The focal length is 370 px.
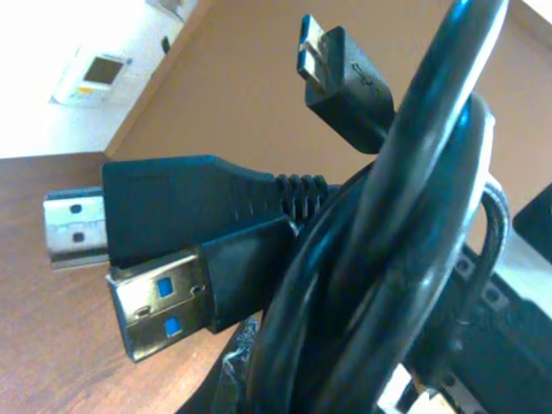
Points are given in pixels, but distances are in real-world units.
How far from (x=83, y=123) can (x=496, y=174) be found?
85.1cm

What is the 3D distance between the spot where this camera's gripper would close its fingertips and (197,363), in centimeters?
58.2

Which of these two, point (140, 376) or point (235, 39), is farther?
point (235, 39)

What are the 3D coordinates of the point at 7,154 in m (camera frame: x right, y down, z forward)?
(-0.485, -0.095, 0.692)

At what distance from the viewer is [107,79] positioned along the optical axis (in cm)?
75.2

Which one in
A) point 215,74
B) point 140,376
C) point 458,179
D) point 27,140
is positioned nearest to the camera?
point 458,179

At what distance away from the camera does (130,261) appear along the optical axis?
0.091 metres

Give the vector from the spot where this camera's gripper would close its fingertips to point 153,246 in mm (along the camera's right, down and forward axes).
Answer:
(-33, -24, -3)

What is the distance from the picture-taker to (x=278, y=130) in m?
0.829

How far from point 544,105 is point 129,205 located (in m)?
0.812

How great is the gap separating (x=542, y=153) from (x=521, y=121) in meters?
0.073

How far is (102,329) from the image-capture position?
21.80 inches

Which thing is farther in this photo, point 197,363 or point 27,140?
point 27,140

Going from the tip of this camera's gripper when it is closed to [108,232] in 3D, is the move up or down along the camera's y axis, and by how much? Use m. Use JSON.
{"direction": "up", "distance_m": 0.028}

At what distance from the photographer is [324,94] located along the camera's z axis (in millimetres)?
109

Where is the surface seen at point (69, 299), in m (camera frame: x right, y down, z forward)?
(-0.302, 0.136, 0.556)

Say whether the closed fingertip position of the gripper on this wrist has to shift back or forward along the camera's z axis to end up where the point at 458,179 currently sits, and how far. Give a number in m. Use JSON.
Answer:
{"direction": "back", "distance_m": 0.033}

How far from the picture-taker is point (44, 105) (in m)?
0.679

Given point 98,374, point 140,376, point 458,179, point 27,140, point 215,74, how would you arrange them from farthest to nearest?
point 215,74
point 27,140
point 140,376
point 98,374
point 458,179

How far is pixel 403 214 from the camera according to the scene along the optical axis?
0.208ft

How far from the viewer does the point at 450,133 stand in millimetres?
64

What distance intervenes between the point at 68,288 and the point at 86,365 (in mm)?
131

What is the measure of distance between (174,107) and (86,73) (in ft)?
0.723

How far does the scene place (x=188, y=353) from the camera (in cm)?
62.1

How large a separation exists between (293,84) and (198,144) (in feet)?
0.863

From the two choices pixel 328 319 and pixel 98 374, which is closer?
pixel 328 319

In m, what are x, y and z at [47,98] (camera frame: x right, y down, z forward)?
(-0.404, -0.193, 0.675)
